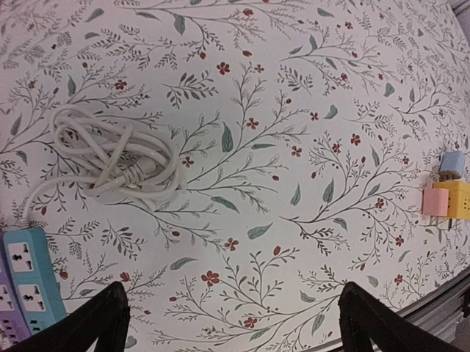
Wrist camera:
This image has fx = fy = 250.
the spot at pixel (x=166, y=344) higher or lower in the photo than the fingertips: lower
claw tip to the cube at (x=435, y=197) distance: 0.367 meters
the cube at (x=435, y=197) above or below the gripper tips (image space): above
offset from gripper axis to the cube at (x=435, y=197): right 0.306 meters / down 0.072 meters
